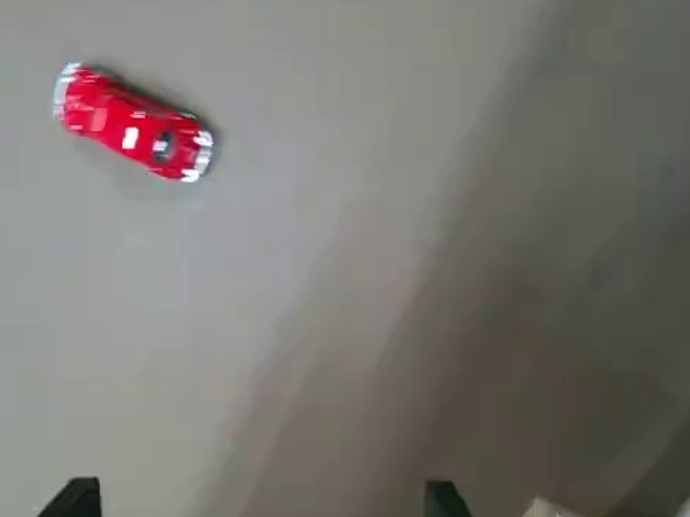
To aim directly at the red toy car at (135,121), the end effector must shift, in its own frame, up.
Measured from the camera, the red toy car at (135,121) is 0.37 m away.
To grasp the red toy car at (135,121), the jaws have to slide left.
